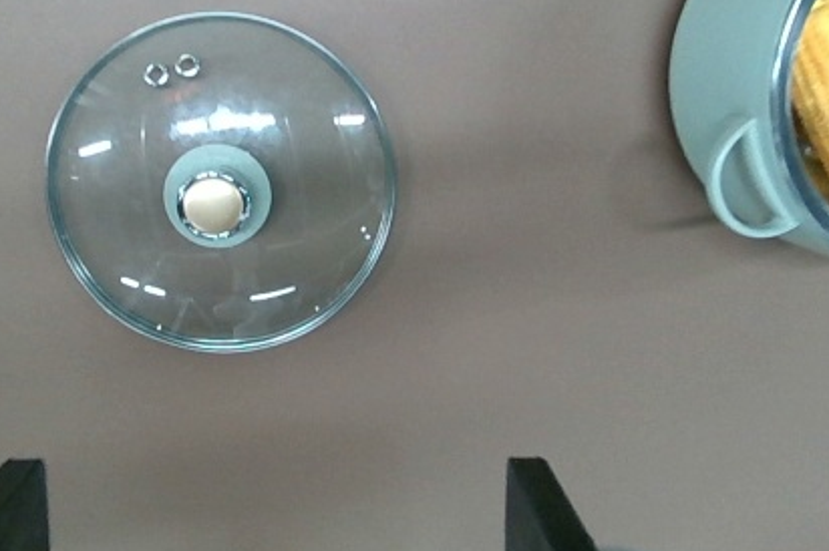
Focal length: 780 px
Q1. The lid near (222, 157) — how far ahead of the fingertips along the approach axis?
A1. ~0.363 m

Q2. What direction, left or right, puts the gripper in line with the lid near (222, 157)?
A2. left

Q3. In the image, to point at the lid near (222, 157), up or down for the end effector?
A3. up

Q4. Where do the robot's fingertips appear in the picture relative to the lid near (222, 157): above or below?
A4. below

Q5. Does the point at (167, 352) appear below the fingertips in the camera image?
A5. no

